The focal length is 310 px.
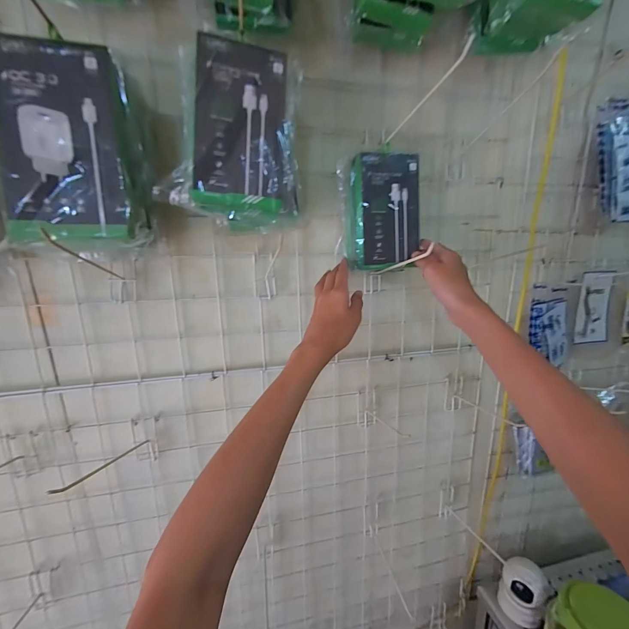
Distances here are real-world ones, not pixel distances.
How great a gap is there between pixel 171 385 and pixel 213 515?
0.956 ft

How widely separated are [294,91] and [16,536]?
28.15 inches

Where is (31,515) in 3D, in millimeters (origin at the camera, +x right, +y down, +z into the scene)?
(-418, 297, 463)

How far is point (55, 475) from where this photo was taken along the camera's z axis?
1.500 ft

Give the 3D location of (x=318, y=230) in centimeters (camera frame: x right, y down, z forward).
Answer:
(0.6, -12.9, 48.0)

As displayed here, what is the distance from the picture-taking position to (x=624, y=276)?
0.606 meters

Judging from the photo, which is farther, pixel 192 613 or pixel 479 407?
pixel 479 407

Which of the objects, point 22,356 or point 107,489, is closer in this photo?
point 22,356

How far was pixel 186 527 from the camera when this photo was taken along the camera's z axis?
0.730ft

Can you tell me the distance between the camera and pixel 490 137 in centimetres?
51.4

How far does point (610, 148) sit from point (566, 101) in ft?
0.341

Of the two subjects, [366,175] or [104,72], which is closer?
[104,72]

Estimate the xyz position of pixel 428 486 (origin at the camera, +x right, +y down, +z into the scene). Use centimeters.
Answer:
(23.4, 35.2, 64.3)

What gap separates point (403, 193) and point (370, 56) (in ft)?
0.676

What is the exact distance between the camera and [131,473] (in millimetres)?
486

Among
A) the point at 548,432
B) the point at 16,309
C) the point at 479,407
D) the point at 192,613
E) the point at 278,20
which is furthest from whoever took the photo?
the point at 479,407

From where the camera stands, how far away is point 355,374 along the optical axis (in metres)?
0.543

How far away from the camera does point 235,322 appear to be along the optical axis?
482 millimetres

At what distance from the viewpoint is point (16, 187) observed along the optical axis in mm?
285

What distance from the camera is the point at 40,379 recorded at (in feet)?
1.406

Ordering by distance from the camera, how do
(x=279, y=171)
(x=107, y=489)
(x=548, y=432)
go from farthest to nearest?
(x=107, y=489), (x=279, y=171), (x=548, y=432)

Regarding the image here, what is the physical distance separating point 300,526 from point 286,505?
0.209ft

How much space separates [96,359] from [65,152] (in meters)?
0.278
